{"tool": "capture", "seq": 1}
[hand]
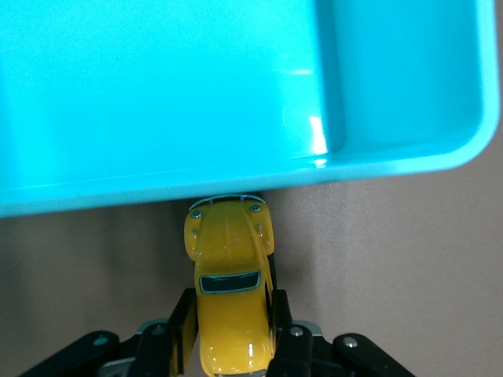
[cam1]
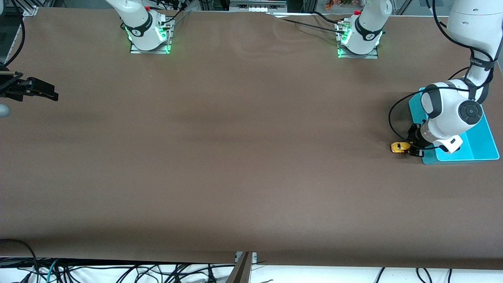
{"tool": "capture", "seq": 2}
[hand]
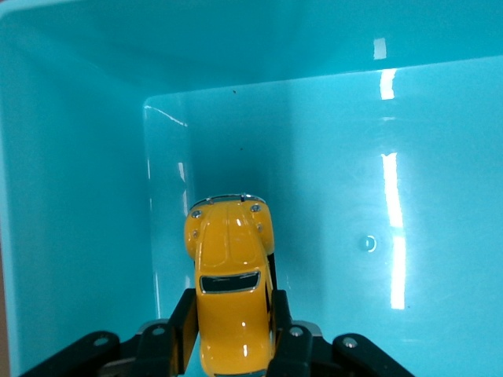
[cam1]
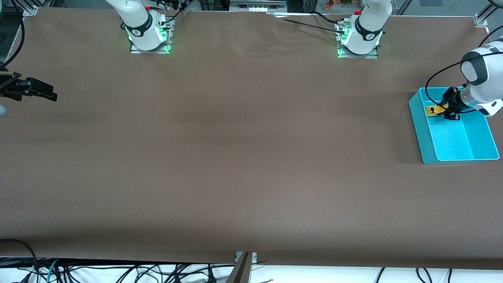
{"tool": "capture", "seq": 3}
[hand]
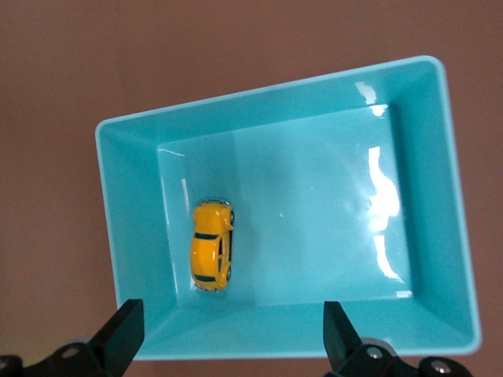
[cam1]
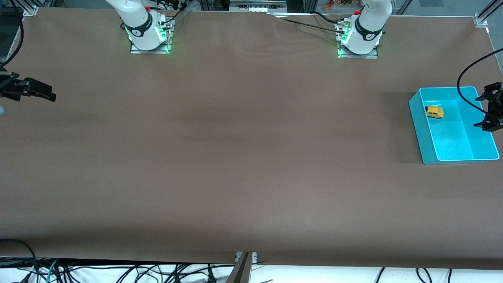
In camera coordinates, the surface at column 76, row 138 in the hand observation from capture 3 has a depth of 0.427 m.
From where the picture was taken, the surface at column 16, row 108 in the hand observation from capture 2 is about 0.130 m away.
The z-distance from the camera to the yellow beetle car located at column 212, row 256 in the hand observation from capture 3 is 0.344 m.
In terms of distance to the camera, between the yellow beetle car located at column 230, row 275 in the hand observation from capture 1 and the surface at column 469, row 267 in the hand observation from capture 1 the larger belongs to the surface at column 469, row 267 in the hand observation from capture 1.
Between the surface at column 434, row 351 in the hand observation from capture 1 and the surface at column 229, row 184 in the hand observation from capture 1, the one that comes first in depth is the surface at column 229, row 184 in the hand observation from capture 1.
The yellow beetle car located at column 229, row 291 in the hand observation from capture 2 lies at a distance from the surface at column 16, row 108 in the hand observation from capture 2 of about 0.124 m.
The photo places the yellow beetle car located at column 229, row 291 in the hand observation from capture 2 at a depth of 0.143 m.
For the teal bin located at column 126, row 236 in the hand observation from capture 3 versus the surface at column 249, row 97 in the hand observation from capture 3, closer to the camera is the surface at column 249, row 97 in the hand observation from capture 3.
